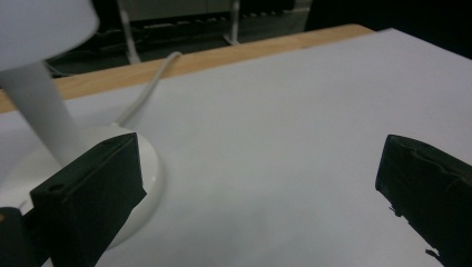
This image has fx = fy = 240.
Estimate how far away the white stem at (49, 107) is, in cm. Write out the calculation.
Actual size ≈ 2.3 cm
Opposite edges: (28, 122), (61, 99)
Apparent size = √((61 − 28)² + (122 − 99)²) = 40 px
Distance = focal length × actual size ÷ apparent size = 240 × 2.3 ÷ 40 = 13.8 cm
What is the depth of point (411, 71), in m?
0.422
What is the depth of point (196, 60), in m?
0.440
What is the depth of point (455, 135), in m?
0.309
